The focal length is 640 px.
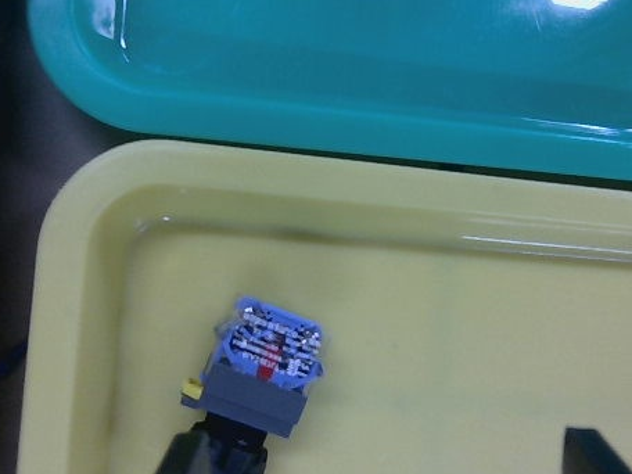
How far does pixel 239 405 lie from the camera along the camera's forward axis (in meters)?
0.21

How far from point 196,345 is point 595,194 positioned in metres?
0.15

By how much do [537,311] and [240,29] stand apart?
15.9cm

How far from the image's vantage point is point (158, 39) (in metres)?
0.23

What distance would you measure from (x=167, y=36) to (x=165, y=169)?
57mm

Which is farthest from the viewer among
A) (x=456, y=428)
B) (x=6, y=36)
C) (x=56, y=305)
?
(x=456, y=428)

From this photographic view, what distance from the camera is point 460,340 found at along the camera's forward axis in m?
0.25

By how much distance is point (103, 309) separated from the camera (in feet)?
0.71

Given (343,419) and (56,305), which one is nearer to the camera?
(56,305)

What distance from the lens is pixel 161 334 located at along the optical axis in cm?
23.0

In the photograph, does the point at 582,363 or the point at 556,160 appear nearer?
the point at 556,160

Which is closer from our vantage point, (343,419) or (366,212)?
(366,212)

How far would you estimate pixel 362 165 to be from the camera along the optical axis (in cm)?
21.4

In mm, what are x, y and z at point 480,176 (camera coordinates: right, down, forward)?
(57, -21, 222)

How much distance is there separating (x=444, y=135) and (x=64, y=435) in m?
0.16

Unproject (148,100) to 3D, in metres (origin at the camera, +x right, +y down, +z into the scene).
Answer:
(-0.052, -0.043, 0.202)

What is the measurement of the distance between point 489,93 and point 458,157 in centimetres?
4.7

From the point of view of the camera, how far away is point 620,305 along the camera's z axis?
262 millimetres

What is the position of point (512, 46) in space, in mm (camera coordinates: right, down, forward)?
(79, -77, 253)

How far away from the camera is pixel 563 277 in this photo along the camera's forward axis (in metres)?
0.26

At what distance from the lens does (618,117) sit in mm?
262

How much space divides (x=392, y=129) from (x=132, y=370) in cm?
12.4

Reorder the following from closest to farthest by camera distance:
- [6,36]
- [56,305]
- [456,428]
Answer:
[56,305] < [6,36] < [456,428]
